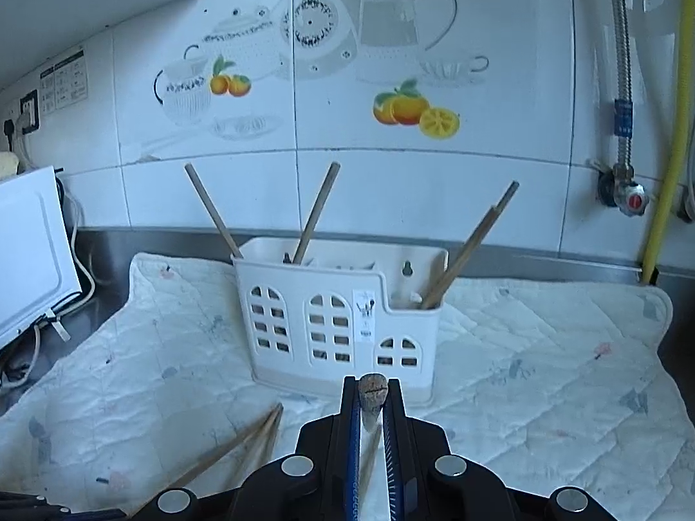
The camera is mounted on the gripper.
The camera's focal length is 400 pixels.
Q: is the white utensil holder over 10 cm wide
1: No 2: Yes
A: 2
Q: Camera-to-yellow hose range?
1: 69 cm 2: 48 cm 3: 24 cm 4: 34 cm
A: 4
